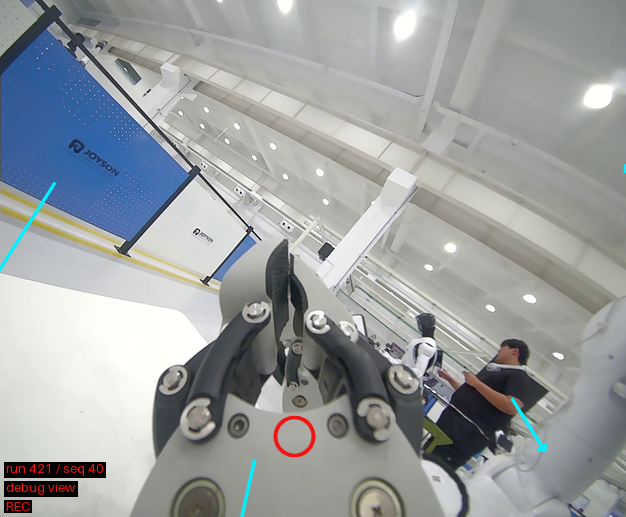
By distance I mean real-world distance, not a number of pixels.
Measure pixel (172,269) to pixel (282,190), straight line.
4.6 m
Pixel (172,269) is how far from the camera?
3.0 m
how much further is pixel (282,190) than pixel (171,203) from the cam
4.4 m
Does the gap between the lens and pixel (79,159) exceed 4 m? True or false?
false
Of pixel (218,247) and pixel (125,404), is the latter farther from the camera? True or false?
false
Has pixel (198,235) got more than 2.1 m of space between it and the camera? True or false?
true
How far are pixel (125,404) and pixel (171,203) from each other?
2.5 m
